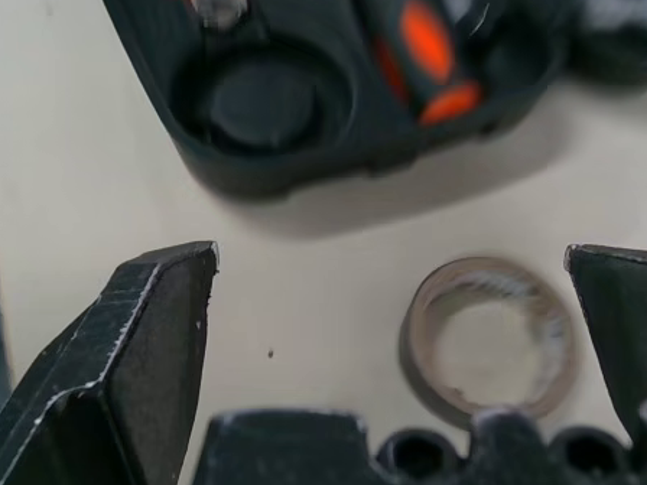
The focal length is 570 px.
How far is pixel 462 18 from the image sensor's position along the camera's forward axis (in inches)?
8.60

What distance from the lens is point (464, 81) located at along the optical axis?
0.649ft

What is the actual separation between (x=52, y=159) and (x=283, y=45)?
8.9 centimetres

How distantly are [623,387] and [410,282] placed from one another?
3.98 inches

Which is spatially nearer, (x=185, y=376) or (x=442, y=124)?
(x=185, y=376)

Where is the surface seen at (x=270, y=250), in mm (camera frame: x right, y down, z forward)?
(-17, 2, 186)

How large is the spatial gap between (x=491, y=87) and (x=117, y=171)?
13.5cm

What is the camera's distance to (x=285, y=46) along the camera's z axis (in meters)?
0.207

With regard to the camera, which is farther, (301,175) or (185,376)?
(301,175)

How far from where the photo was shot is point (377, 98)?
191 millimetres

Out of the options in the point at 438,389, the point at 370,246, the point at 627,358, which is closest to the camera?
the point at 627,358

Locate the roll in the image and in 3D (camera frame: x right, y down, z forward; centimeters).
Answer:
(484, 341), at (4.8, 2.9, 16.7)

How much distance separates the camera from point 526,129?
216 millimetres

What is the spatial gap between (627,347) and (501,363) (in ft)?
0.279

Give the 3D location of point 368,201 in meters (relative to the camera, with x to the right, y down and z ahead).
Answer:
(0.016, -0.014, 0.197)

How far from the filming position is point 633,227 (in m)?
0.197

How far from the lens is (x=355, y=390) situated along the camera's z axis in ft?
0.541

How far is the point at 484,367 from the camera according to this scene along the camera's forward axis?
0.163 meters
